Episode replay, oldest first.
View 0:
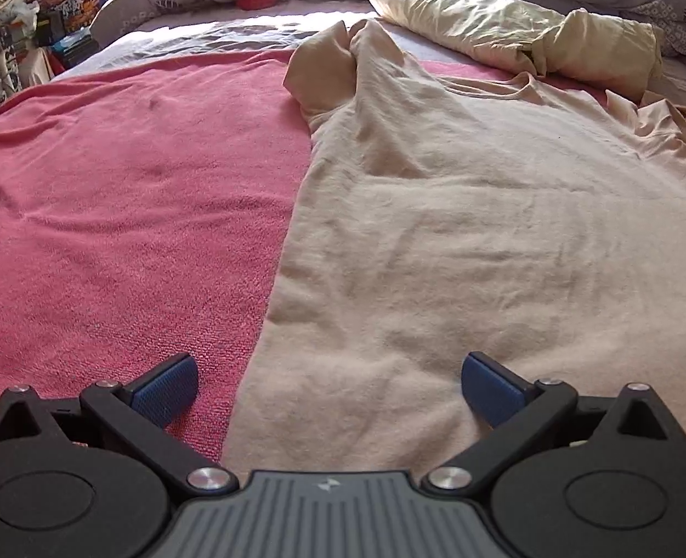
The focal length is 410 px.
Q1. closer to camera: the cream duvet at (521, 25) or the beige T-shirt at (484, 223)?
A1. the beige T-shirt

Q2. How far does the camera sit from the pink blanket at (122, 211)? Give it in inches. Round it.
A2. 9 inches

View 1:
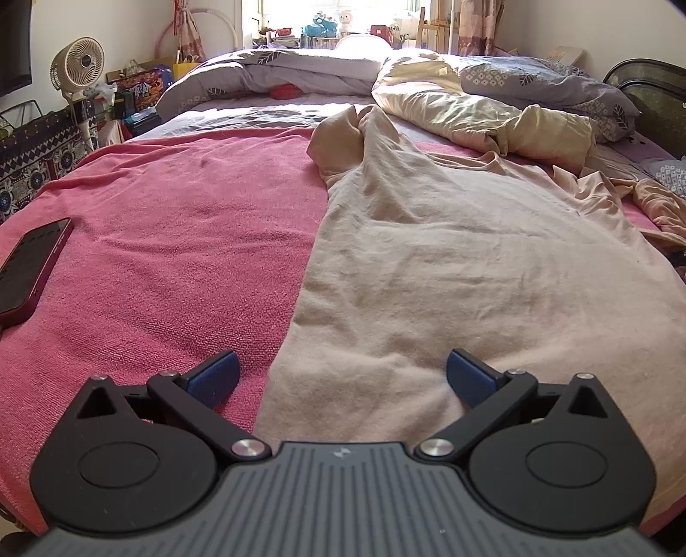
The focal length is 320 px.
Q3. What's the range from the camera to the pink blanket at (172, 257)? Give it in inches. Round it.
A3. 8 inches

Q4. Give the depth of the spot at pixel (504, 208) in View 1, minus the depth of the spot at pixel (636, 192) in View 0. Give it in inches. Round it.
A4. 2 inches

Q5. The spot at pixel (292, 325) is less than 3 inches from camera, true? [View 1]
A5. no

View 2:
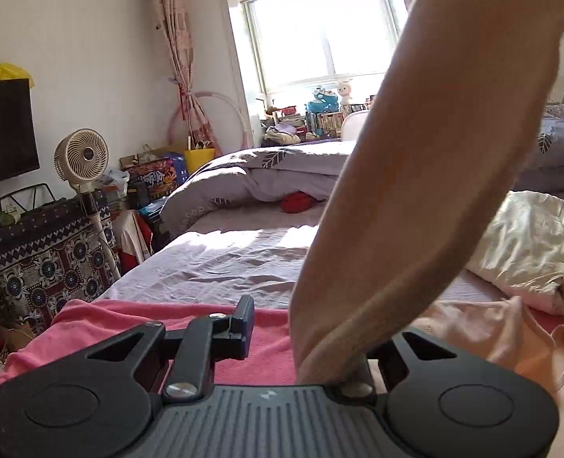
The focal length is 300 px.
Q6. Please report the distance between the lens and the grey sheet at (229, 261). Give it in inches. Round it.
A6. 23 inches

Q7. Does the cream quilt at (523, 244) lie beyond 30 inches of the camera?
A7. no

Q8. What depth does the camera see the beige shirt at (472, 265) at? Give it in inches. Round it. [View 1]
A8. 8 inches

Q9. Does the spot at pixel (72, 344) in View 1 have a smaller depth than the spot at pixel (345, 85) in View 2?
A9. yes

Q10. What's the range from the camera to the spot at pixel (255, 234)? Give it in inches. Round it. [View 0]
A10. 8 inches

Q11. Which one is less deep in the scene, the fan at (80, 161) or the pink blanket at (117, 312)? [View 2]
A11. the pink blanket

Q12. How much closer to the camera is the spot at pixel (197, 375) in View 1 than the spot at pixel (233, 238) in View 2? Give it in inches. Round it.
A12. 24 inches

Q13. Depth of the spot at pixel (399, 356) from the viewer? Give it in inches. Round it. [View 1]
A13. 6 inches

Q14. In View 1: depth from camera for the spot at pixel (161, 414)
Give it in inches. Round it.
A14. 3 inches

